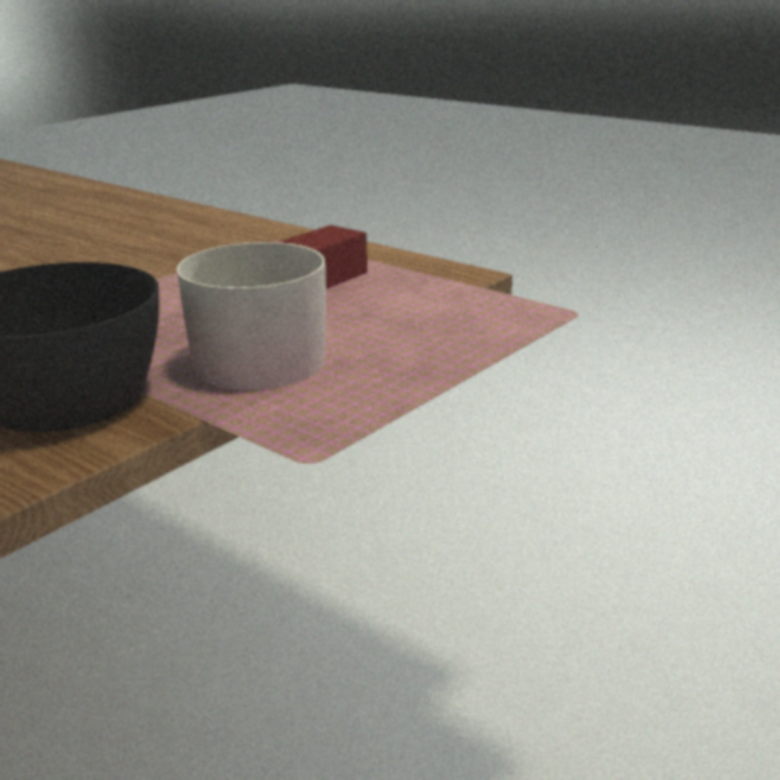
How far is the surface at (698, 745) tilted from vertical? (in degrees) 90 deg.
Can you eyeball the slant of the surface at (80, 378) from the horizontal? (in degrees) 75 deg.
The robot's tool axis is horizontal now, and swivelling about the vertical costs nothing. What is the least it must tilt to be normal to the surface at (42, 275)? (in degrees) 5 deg.
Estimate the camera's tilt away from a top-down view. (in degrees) 64 deg.
